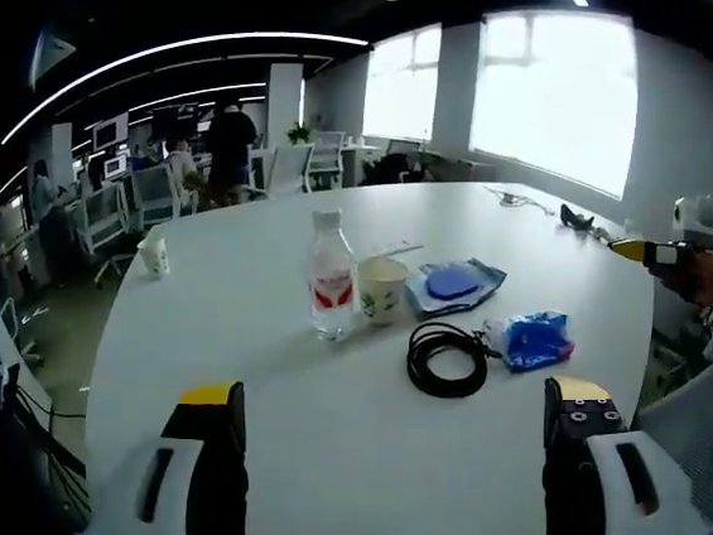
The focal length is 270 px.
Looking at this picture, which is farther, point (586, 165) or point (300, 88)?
point (300, 88)

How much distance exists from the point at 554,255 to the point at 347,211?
662mm

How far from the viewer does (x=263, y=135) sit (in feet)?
16.647

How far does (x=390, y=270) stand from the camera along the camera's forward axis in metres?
0.388

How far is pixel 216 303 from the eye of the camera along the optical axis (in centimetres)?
42.1

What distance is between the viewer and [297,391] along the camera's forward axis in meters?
0.282

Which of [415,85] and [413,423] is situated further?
[415,85]

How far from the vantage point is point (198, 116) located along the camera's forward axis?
2.404m

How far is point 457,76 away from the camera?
2415mm

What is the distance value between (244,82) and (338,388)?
658.3cm

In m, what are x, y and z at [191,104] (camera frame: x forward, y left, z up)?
(2.249, 2.008, 1.887)

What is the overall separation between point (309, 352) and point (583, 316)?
1.675 ft

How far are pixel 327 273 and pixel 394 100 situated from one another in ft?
13.574

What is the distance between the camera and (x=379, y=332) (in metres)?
0.374

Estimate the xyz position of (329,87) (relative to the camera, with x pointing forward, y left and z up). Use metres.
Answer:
(4.996, 0.708, 4.011)

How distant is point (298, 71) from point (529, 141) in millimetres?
4993

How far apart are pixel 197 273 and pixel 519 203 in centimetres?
134.3

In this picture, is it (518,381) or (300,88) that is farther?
(300,88)

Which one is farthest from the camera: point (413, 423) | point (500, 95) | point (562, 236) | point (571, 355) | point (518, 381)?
point (500, 95)

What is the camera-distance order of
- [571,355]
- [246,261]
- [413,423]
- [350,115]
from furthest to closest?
[350,115] > [246,261] > [571,355] > [413,423]

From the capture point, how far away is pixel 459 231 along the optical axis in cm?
73.3

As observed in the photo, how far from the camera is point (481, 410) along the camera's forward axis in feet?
0.820

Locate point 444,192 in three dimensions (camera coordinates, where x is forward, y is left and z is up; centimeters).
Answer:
(116.3, -40.6, 35.3)
